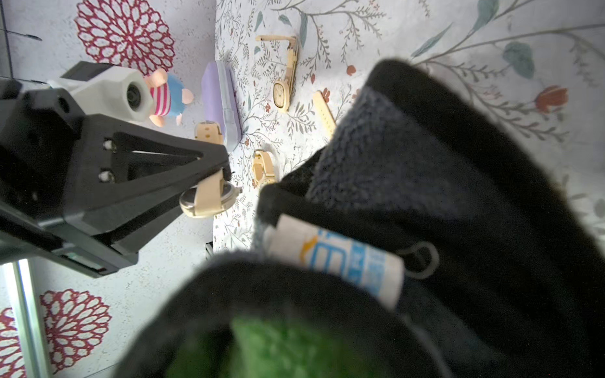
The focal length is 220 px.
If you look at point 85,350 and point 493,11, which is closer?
point 493,11

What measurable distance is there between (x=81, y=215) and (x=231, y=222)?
1.384 feet

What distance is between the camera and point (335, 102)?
0.777 ft

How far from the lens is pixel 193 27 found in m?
0.534

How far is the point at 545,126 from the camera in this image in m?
0.121

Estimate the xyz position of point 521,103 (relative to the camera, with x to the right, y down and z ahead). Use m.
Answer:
(0.126, -0.046, 0.127)

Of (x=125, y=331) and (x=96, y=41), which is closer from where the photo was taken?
(x=96, y=41)

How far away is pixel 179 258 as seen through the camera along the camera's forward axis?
2.112ft

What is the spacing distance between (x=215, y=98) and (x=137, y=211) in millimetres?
364

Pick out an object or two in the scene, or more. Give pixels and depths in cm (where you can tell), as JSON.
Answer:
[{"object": "cloth", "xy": [429, 171]}, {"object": "watch", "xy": [207, 199], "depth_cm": 10.8}]

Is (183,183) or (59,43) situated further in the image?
(59,43)

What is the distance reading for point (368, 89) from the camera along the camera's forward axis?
0.203ft

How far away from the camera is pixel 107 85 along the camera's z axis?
0.151 metres

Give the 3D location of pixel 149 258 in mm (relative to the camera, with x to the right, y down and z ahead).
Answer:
(-421, 177, 591)

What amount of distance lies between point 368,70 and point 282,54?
0.155 metres

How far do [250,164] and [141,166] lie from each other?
279 mm

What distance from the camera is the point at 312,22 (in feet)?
0.831

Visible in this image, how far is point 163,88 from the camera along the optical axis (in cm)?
44.3
